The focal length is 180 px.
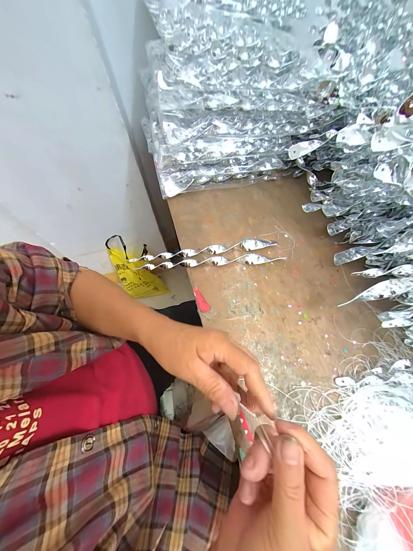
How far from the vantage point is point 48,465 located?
16.3 cm

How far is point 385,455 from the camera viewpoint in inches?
8.59

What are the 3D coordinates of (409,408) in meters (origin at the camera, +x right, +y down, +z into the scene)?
(0.269, 0.176, 0.237)

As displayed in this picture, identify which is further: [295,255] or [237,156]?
[237,156]

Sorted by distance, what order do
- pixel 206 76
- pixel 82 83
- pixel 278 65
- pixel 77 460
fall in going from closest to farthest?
pixel 77 460, pixel 206 76, pixel 278 65, pixel 82 83

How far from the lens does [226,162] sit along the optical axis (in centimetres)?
43.3

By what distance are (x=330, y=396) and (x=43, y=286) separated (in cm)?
40.9

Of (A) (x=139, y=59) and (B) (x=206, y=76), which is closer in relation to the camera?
(B) (x=206, y=76)

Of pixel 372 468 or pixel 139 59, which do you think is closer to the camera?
pixel 372 468

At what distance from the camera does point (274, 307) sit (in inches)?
12.35

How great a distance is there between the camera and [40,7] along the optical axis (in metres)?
0.303

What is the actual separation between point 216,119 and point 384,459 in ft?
1.890

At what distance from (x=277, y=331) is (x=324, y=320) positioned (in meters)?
0.087

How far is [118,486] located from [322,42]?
86.0 cm

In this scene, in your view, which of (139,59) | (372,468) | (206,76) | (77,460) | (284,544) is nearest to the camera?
(284,544)

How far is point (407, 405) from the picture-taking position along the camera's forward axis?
9.33 inches

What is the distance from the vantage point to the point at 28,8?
30.6 centimetres

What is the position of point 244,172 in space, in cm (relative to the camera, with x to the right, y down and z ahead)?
(9.5, -25.7, 44.7)

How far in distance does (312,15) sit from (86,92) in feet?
1.763

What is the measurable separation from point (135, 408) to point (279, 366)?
0.224m

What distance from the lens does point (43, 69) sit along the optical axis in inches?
14.57

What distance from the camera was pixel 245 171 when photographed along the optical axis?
17.21 inches

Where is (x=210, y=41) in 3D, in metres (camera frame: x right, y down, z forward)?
(0.006, -0.391, 0.298)
